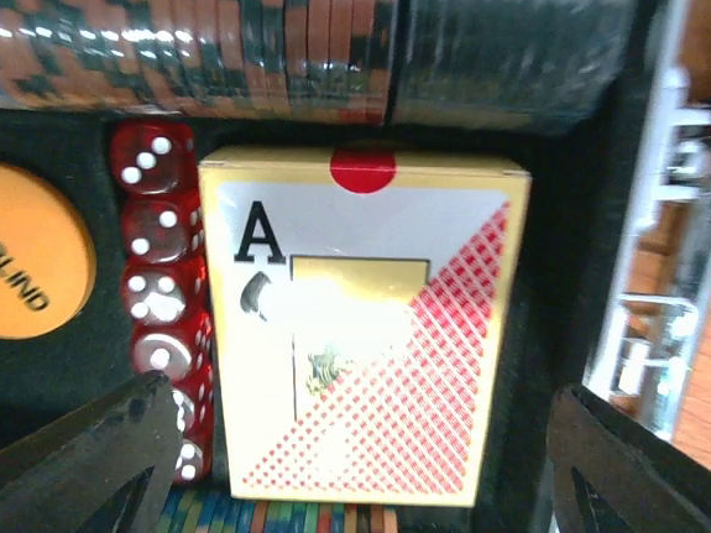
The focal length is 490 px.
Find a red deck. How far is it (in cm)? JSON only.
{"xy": [369, 323], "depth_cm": 10.7}
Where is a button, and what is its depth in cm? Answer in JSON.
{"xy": [15, 249], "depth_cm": 12.3}
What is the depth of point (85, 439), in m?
0.066
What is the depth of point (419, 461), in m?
0.121
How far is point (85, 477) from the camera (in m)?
0.067
